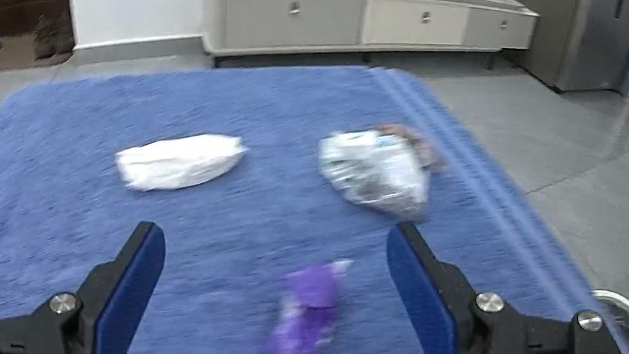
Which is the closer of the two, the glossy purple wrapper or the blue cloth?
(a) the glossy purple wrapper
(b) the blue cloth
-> (a)
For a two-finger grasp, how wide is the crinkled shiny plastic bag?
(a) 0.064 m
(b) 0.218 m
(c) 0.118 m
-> (a)
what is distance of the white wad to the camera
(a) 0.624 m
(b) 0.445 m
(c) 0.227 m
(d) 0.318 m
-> (d)
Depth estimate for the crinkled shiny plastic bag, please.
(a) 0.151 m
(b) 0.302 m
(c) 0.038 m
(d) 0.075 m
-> (b)
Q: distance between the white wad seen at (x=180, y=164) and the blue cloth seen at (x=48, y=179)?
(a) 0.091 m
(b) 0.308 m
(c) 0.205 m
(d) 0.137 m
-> (d)
